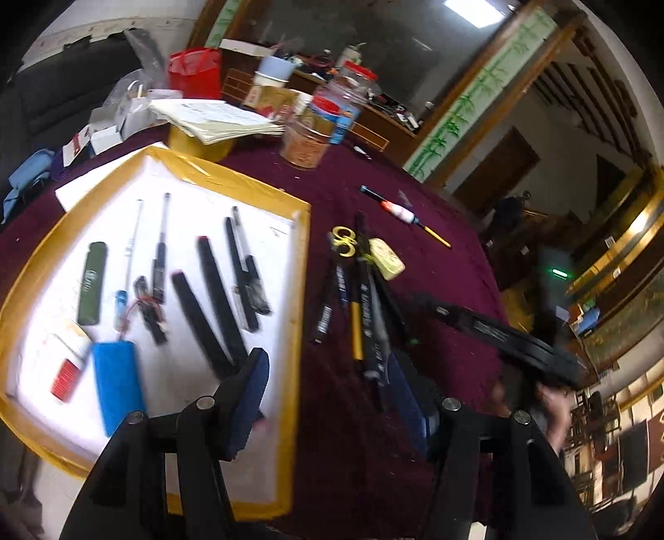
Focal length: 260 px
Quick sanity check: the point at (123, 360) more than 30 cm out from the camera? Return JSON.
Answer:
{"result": false}
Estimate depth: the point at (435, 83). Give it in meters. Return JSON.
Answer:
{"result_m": 1.023}
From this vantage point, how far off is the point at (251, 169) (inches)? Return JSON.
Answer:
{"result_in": 14.4}
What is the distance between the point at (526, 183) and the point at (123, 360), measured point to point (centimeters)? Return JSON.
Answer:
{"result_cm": 560.6}
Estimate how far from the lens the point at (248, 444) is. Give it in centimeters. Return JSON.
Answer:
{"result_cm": 15.2}
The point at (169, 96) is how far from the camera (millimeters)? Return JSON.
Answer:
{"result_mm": 664}
